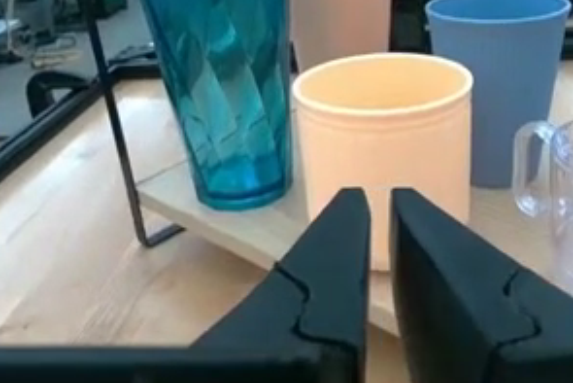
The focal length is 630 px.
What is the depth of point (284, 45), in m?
0.364
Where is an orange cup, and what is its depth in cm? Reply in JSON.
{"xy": [379, 88], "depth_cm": 33.9}
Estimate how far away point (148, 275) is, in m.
0.400
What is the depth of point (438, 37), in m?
0.355
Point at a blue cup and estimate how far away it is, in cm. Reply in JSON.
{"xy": [496, 28], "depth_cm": 32.8}
